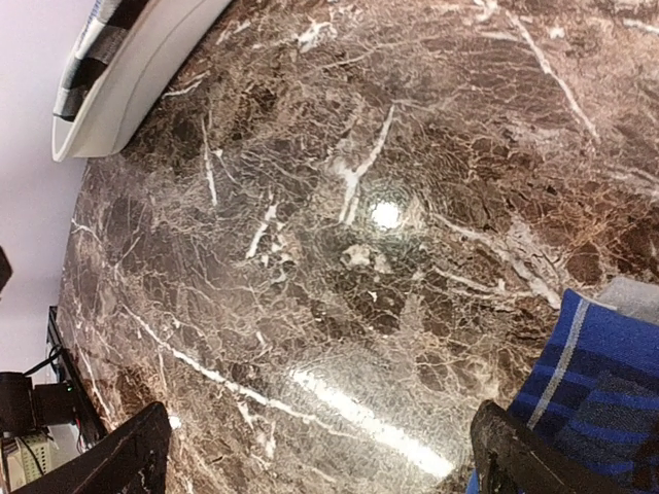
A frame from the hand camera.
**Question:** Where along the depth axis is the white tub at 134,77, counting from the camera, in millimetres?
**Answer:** 279

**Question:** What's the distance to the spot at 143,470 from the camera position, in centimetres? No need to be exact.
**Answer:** 8

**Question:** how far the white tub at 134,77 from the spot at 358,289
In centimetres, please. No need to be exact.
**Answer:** 29

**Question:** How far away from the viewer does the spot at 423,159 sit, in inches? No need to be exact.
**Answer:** 7

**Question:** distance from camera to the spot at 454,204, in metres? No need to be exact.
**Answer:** 0.16

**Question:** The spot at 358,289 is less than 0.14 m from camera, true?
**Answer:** No

